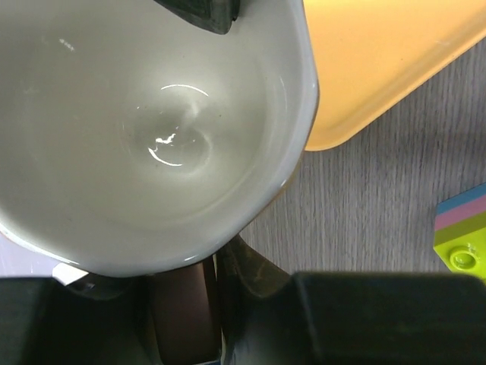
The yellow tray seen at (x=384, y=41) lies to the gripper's right.
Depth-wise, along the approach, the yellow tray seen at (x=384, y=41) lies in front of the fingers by 9.0 centimeters.
